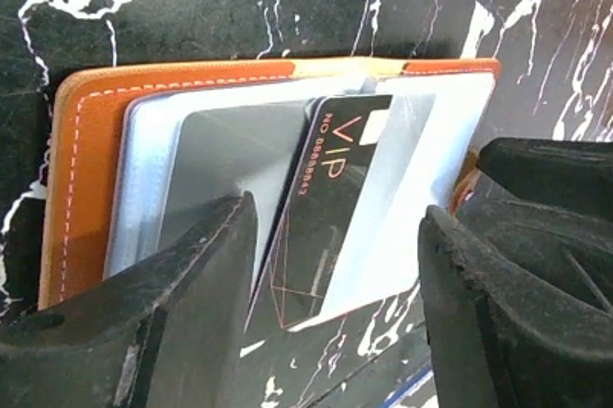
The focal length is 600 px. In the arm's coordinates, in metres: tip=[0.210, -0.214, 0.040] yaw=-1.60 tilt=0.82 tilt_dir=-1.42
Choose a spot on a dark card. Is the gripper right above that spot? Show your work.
Dark card: at (346, 124)
Spot straight below the gripper: (292, 182)
Offset right in the picture: about 0.020 m
Offset up in the picture: about 0.009 m
Picture right, in the arm's axes = (cos(yaw), sin(yaw)) = (cos(-1.60), sin(-1.60)) = (-0.029, -1.000)
Picture up, in the arm's axes = (-sin(yaw), cos(yaw)) = (1.000, -0.029)
Move = offset right * picture right + offset up * picture up = 0.020 * (-0.029, -1.000) + 0.009 * (1.000, -0.029) = (0.008, -0.020) m
Target = tip + move = (0.210, -0.214) + (0.008, -0.020) = (0.218, -0.234) m
Length of the move = sqrt(0.008^2 + (-0.020)^2) = 0.022 m
Lined up (within 0.02 m)? 0.022 >= 0.02, so no
